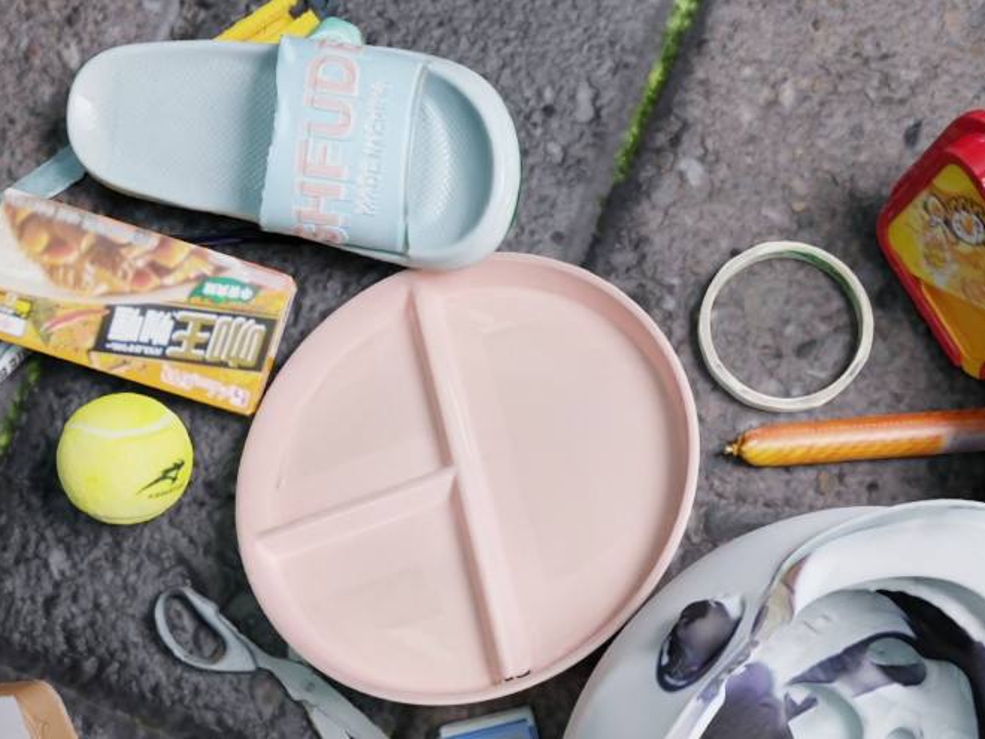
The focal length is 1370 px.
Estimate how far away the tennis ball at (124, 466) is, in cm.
68.2
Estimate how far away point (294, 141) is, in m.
0.635
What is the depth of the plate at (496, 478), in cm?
65.4
